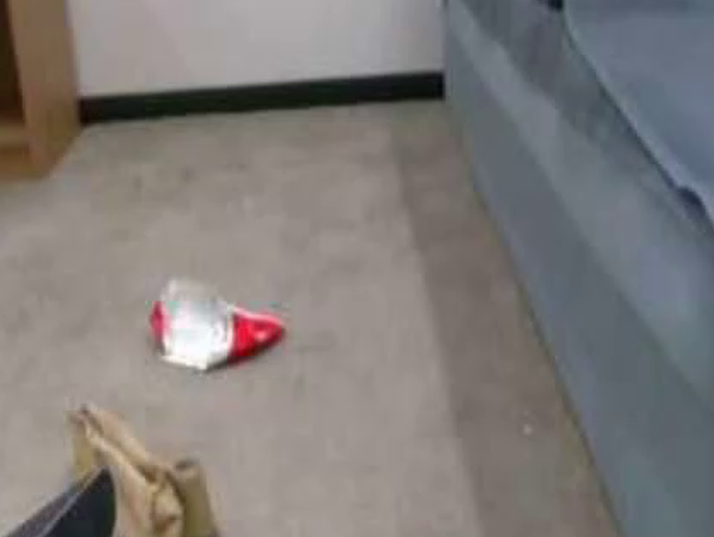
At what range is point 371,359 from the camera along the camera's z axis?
3.172 ft

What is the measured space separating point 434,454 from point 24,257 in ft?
2.467

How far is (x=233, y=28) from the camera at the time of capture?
181.7cm

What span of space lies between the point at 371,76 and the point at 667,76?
1301 mm

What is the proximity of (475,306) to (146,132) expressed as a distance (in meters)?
0.966

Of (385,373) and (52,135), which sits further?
(52,135)

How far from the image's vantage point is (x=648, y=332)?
21.24 inches

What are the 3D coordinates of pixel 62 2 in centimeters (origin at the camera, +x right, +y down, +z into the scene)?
(-60.4, -40.8, 175.4)

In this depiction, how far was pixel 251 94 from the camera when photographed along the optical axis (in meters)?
1.856

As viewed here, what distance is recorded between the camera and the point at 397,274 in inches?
45.26

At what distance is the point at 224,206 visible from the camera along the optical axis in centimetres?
140.5

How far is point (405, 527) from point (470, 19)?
64.4 cm

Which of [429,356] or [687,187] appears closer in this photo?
[687,187]

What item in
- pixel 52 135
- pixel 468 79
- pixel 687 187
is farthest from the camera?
pixel 52 135

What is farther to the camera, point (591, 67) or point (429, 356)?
point (429, 356)

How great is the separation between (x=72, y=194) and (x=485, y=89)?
2.579 ft

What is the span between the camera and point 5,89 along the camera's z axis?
1737mm

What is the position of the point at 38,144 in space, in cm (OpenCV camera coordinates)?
(-58.3, -16.9, 156.2)

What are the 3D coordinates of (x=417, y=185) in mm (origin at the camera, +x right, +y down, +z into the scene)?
(104, -104, 1430)

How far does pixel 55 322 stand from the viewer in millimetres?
1094

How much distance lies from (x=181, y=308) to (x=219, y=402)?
0.135m

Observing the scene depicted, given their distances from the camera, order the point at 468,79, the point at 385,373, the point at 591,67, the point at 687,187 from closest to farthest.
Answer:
the point at 687,187
the point at 591,67
the point at 385,373
the point at 468,79

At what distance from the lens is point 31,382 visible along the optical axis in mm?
977
